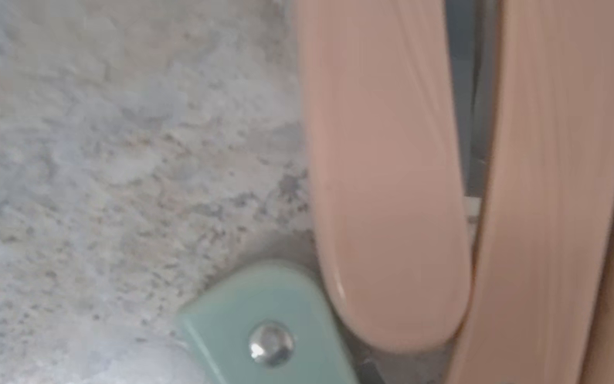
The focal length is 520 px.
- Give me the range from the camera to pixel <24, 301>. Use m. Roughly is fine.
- approx. 0.09 m
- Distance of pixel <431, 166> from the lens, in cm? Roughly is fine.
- approx. 7 cm
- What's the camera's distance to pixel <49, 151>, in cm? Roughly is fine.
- approx. 9 cm
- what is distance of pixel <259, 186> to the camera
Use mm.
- approx. 87 mm
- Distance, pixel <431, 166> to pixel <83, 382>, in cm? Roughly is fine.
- approx. 7 cm
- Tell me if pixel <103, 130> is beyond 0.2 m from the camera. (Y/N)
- N
